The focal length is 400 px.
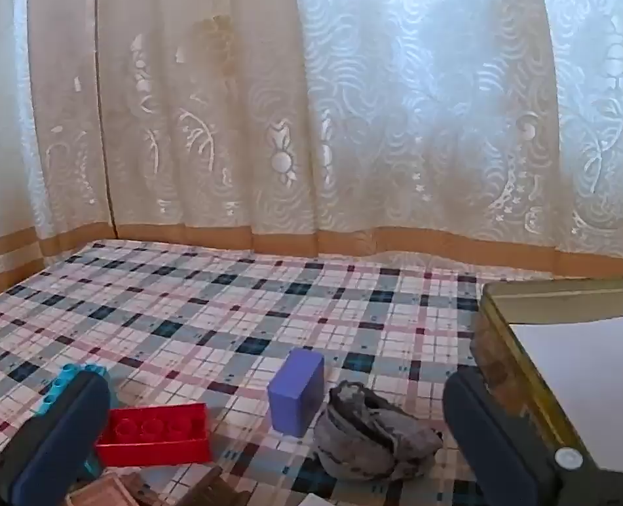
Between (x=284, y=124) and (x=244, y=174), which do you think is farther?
(x=244, y=174)

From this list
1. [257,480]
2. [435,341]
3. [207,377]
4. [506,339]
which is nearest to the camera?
[257,480]

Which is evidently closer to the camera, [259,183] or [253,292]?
[253,292]

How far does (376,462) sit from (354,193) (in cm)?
31.5

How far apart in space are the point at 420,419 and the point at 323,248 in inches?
10.65

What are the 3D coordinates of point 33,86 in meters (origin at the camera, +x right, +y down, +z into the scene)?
(-0.395, -0.247, 0.441)

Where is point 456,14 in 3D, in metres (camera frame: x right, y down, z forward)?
(0.155, -0.246, 0.344)

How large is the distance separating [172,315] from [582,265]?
45.0 centimetres

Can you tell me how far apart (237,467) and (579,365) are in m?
0.253

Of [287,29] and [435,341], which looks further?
[287,29]

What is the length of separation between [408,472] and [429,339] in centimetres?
14.7

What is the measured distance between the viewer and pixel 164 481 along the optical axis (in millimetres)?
180

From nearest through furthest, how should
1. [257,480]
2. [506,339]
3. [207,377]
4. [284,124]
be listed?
[257,480], [506,339], [207,377], [284,124]

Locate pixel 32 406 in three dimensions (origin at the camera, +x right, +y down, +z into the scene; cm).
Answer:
(-19.7, 11.0, 22.0)

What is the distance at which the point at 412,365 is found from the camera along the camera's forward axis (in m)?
0.281

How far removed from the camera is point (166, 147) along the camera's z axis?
1.569 feet

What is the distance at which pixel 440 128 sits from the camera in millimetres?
404

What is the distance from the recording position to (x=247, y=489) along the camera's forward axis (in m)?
0.180

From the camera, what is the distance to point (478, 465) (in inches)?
3.20

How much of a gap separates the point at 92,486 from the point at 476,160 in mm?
429

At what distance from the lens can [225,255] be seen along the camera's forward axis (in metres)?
0.487

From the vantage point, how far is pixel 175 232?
52.5cm

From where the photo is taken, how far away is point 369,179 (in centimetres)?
43.8
